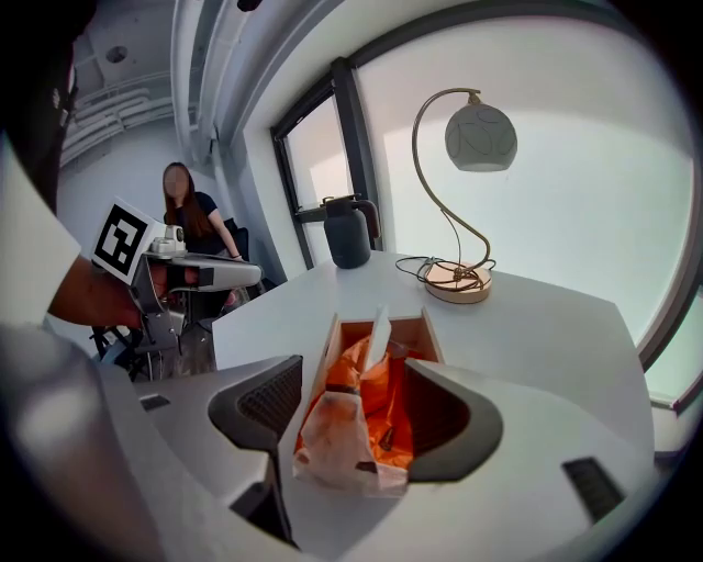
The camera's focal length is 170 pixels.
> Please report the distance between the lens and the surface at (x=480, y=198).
From where the picture was taken, the surface at (x=480, y=198) is about 540mm away.
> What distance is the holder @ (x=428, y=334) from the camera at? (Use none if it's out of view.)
The depth of the holder @ (x=428, y=334) is 169mm.
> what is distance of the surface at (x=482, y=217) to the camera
The surface at (x=482, y=217) lies at roughly 569mm from the camera.
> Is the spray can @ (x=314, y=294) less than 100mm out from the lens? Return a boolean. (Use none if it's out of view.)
none
